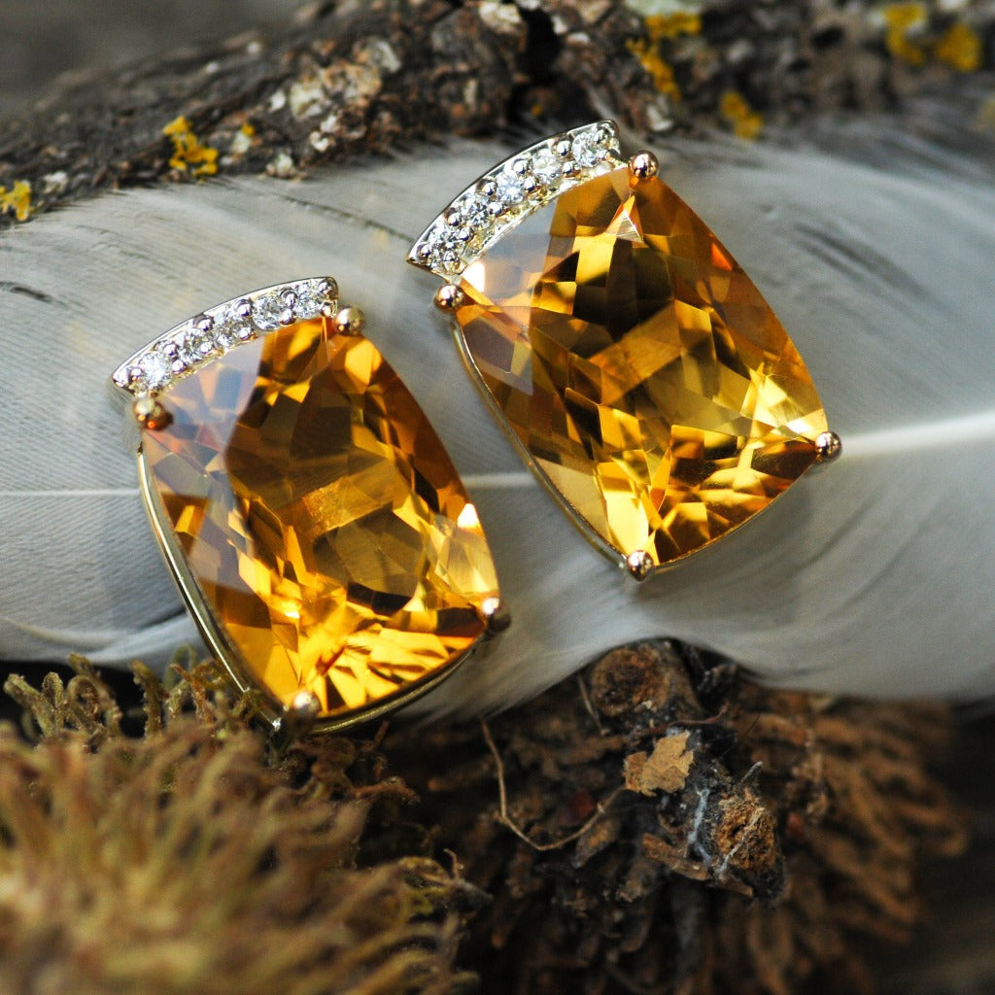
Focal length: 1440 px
approx. length of the earring at pixel (623, 348) ... 16 mm
the yellow gemstone at pixel (322, 519) distance from the brown bark piece at pixel (660, 766) ... 16 mm
required jaw opening for the yellow gemstone at pixel (322, 519) ... 10 mm
estimated width of the earring at pixel (623, 348) ... 11 mm
